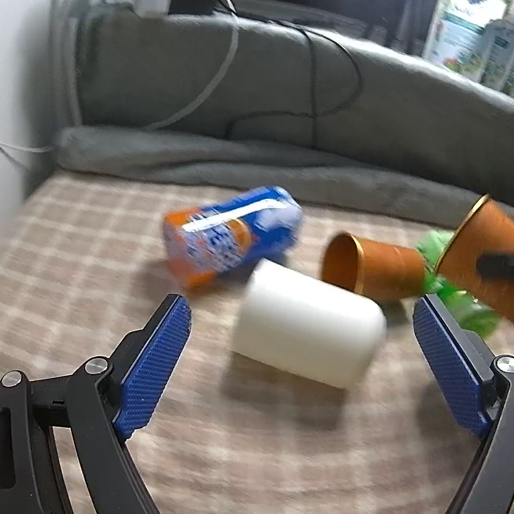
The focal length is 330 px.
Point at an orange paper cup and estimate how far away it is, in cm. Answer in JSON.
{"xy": [381, 272], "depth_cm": 26.8}
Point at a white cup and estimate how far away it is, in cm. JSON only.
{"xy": [301, 325], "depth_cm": 20.0}
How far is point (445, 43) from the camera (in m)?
0.467
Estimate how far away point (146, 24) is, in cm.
32.1
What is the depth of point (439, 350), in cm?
9.0
